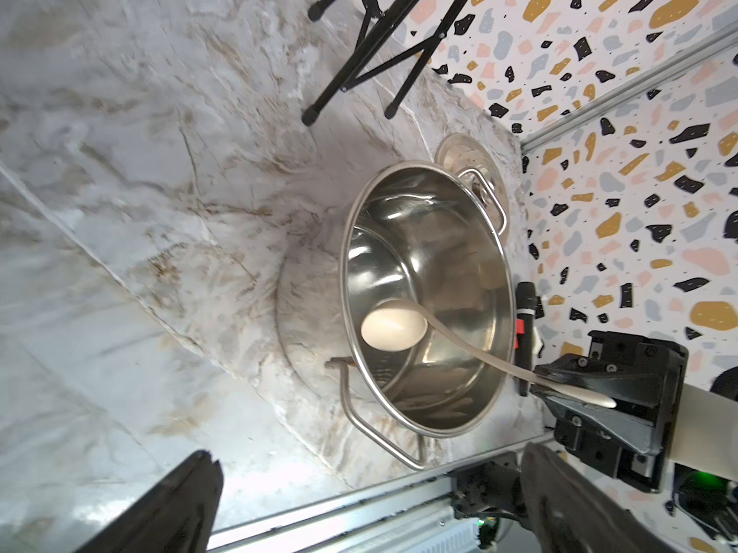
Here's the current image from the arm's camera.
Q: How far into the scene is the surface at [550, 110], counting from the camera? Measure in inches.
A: About 31.7 inches.
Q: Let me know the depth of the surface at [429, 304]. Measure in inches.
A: About 19.6 inches.
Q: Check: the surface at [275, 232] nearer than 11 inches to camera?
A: No.
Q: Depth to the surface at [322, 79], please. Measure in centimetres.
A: About 47.5 centimetres.
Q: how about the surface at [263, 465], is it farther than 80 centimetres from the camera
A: No.
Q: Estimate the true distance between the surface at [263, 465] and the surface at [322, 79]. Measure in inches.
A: About 19.5 inches.
